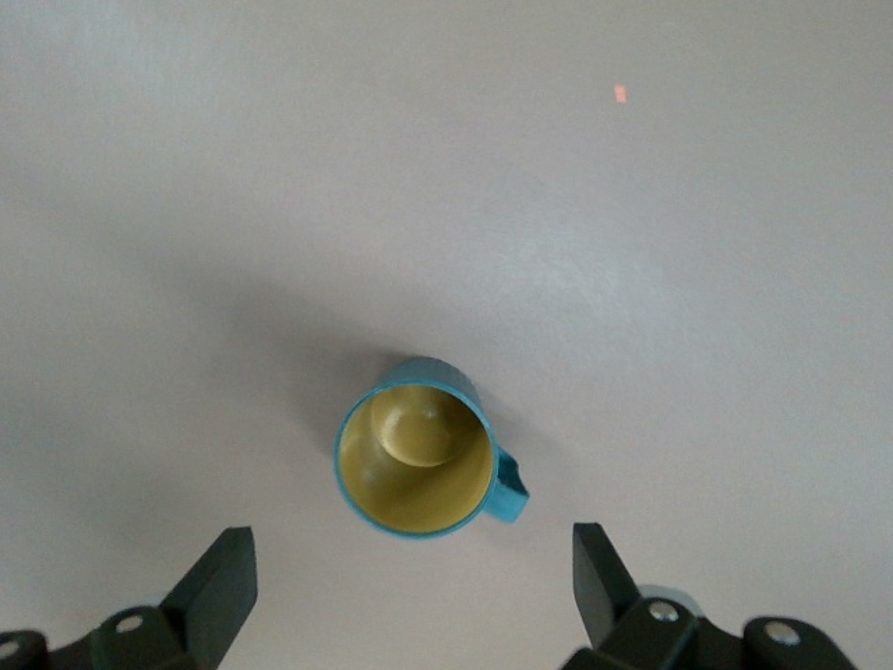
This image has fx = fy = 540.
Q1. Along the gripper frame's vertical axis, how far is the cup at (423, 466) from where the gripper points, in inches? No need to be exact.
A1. down by 2

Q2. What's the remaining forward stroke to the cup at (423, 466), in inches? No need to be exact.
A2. 7

